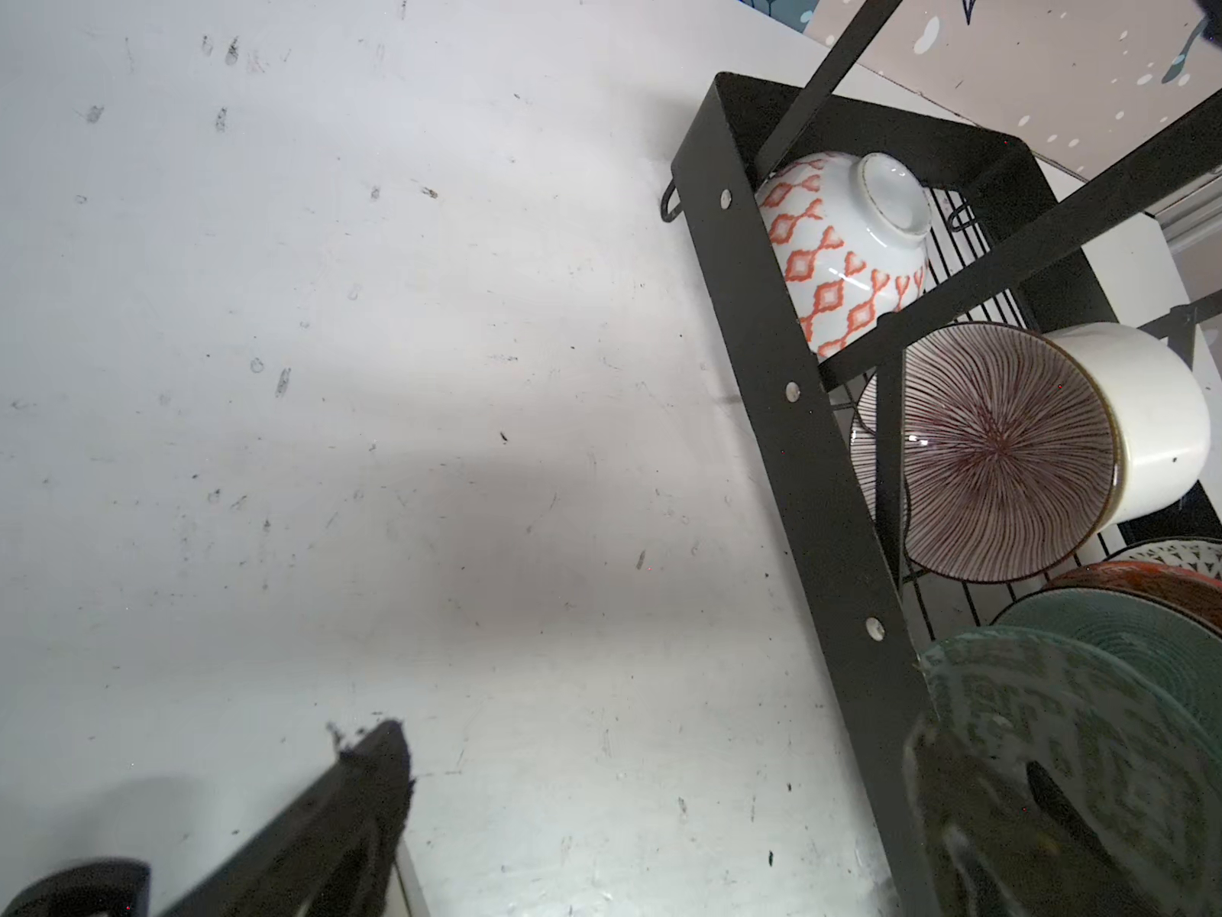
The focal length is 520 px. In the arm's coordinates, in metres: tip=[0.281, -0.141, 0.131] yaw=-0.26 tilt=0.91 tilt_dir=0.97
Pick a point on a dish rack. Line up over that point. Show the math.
Dish rack: pixel (790, 444)
Going straight down, the gripper lands at: (526, 706)
Gap right in the picture ≈ 0.093 m
Gap up in the picture ≈ 0.094 m
Picture right, in the arm's axes = (cos(yaw), sin(yaw)) = (cos(-0.26), sin(-0.26)) = (0.966, -0.257)
Picture up, in the arm's axes = (-sin(yaw), cos(yaw)) = (0.257, 0.966)
Move = gap right · picture right + gap up · picture up = 0.093 · (0.966, -0.257) + 0.094 · (0.257, 0.966) = (0.114, 0.067) m
New position = tip + move = (0.281, -0.141) + (0.114, 0.067) = (0.395, -0.074) m
Length of the move = √(0.114² + 0.067²) = 0.132 m
Lined up before the move (within 0.02 m)? 0.132 ≥ 0.02, so no
